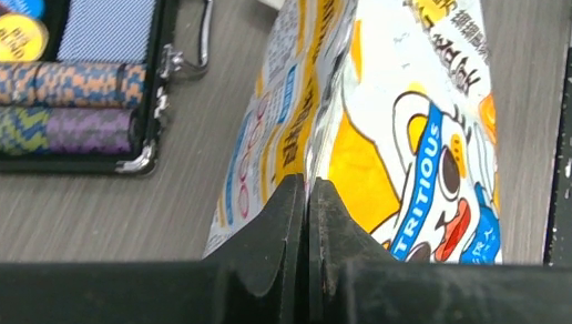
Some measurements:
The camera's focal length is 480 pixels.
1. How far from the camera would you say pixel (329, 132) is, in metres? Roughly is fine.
Close to 0.16 m.
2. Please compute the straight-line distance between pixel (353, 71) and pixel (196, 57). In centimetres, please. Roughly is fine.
Best guess: 32 cm.
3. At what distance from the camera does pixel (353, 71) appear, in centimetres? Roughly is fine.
17 cm or so.
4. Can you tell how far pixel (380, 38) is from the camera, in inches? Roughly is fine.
The camera is 7 in from pixel (380, 38).
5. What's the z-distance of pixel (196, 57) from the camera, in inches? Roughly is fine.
I'd estimate 18 in.
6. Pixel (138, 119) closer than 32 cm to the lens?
Nope.
